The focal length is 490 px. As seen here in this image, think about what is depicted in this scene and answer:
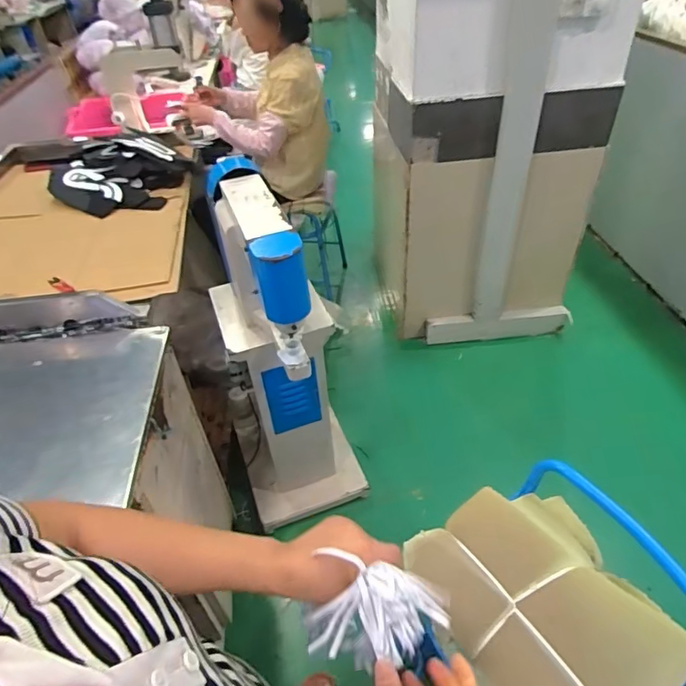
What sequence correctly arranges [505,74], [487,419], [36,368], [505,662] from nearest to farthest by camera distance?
[505,662], [36,368], [505,74], [487,419]

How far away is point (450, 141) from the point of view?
1.634 meters

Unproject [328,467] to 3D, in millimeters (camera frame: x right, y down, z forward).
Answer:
(-49, 418, 1658)

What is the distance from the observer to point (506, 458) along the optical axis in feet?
5.372

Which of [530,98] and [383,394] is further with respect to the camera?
[383,394]

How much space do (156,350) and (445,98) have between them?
118.4 centimetres

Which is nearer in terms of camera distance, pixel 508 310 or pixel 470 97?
pixel 470 97

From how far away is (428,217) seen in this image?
1847 millimetres

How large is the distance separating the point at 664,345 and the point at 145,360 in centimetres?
208.7

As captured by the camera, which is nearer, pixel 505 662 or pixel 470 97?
pixel 505 662

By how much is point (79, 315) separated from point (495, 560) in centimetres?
94.3

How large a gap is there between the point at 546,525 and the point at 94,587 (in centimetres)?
83.1

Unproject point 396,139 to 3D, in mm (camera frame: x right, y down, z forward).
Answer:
(191, -727, 1759)

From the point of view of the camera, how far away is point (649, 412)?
6.153ft

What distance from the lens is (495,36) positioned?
1445 mm

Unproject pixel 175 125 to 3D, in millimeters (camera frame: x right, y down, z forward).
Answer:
(-684, -891, 2015)

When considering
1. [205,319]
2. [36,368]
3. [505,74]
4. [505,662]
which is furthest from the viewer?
[205,319]

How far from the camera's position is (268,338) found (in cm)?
119.8

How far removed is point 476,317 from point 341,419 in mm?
710

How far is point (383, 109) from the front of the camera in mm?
2131

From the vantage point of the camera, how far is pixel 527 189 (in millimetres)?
1745

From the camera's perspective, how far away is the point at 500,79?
151.5cm

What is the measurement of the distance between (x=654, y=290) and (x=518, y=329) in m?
0.825
